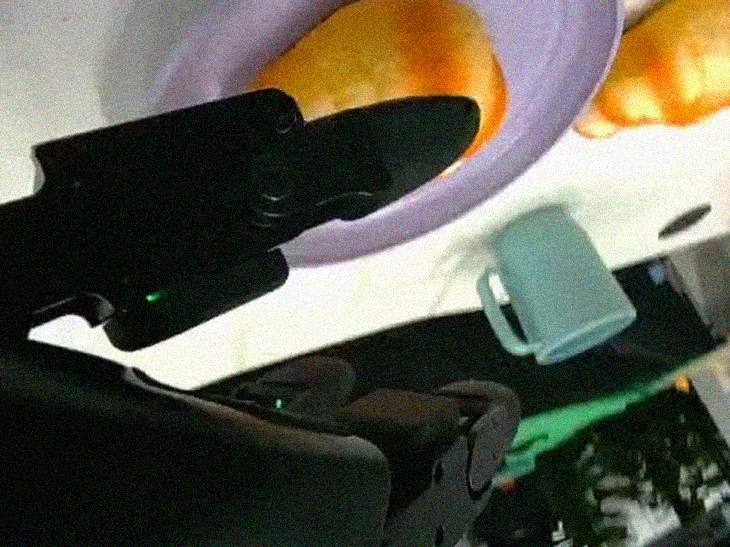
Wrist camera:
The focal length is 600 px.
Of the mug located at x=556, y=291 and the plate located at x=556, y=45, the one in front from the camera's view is the plate.
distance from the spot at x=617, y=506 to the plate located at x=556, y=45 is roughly 156.1 in
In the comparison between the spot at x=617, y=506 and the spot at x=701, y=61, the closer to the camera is the spot at x=701, y=61.
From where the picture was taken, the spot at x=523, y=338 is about 16.7 in away.
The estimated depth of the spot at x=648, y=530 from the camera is 134.8 in.
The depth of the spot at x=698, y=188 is 20.4 in.
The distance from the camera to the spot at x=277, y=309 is 16.2 in.
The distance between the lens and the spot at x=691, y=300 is 41.0 in.
